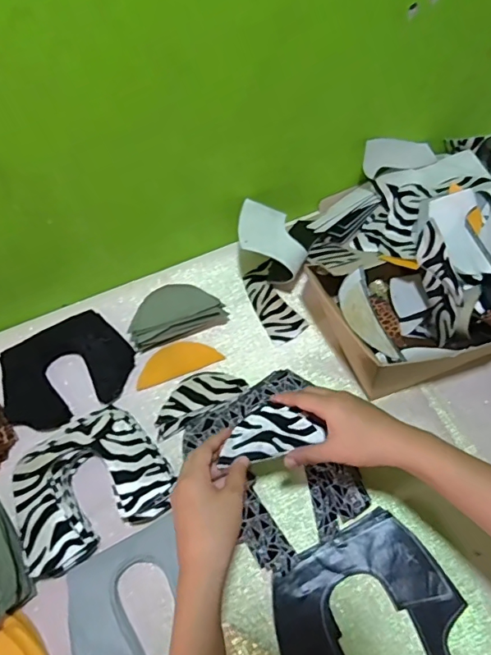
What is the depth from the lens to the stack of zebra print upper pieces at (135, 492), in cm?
54.8
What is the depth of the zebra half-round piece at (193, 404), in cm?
60.6
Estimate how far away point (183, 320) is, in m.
0.634
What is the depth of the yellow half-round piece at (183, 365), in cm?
64.3
